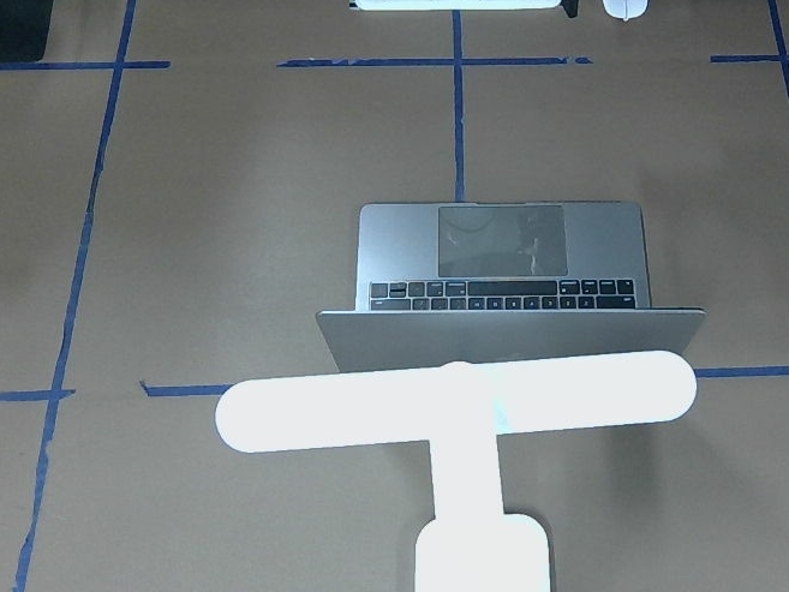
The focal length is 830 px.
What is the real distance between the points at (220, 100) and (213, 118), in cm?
2.6
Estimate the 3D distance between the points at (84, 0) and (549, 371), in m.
0.858
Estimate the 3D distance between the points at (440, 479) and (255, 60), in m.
0.708
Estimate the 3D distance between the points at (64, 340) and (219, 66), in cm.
35.9
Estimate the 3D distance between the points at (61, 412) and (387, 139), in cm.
43.7
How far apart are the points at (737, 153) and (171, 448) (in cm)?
68.6
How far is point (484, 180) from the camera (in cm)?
93.0
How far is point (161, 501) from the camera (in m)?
0.779
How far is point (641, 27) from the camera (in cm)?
103.3
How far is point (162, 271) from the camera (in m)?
0.873
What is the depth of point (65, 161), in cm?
92.1
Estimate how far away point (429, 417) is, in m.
0.458
